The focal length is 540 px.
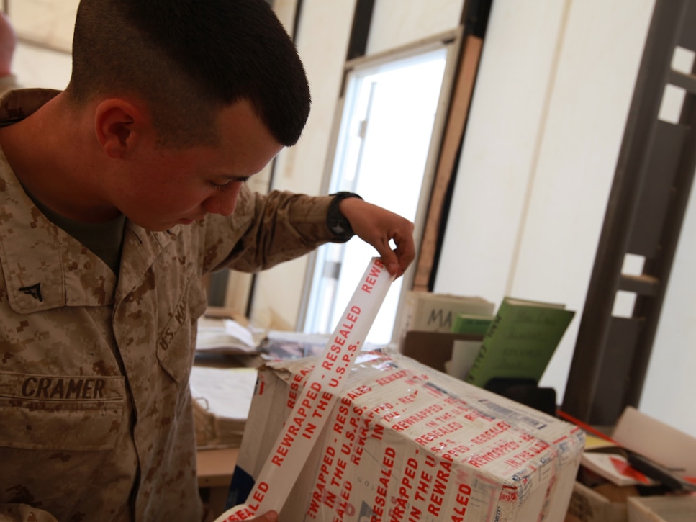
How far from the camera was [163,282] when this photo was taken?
2.71ft

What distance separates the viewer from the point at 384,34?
2.87 meters

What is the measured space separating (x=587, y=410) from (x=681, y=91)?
2.91 feet

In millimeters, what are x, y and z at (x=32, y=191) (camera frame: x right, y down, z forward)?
(-397, -88, 676)

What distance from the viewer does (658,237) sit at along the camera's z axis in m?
1.29

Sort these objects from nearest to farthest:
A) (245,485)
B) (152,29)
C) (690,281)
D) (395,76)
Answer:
(152,29)
(245,485)
(690,281)
(395,76)

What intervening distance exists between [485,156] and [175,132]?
1576 mm

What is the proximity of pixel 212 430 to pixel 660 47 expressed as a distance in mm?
1310

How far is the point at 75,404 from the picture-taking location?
2.25 ft

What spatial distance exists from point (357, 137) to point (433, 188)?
111 centimetres

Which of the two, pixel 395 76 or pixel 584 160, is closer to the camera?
pixel 584 160

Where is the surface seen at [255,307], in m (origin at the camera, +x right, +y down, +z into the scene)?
(-0.71, 0.35, 4.11)

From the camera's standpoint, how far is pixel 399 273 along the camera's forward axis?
35.4 inches

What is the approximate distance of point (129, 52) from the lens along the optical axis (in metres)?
0.61

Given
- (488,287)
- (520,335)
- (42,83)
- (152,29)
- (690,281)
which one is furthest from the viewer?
(42,83)

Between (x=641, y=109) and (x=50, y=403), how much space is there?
1246mm

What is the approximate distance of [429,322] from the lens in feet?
4.37

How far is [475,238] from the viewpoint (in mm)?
2002

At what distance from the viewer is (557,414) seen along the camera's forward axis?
3.94 feet

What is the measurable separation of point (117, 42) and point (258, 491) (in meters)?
0.58

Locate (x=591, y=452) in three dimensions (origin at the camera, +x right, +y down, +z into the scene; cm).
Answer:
(47, 37, 103)

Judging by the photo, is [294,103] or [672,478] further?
[672,478]

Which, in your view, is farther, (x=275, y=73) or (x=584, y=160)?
(x=584, y=160)
